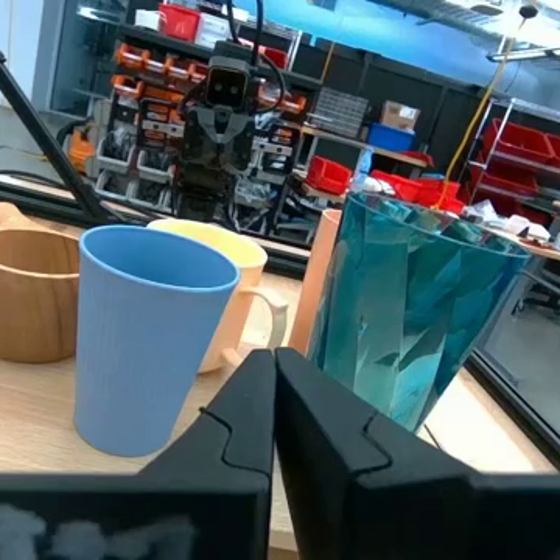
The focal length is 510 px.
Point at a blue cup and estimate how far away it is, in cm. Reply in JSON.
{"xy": [137, 282], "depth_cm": 21.8}
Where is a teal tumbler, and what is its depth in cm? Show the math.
Position in the image: (422, 273)
Edge pixels: (333, 255), (474, 344)
Apparent size = √((474 − 333)² + (344 − 255)²) = 167 px
True size ≈ 7.7 cm
Distance from the camera = focal length × true size ÷ apparent size = 510 × 7.7 ÷ 167 = 23.5 cm
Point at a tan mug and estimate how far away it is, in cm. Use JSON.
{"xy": [27, 319], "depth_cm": 30.3}
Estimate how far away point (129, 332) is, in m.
0.229
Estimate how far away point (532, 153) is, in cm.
372.0
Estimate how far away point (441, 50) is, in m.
4.170
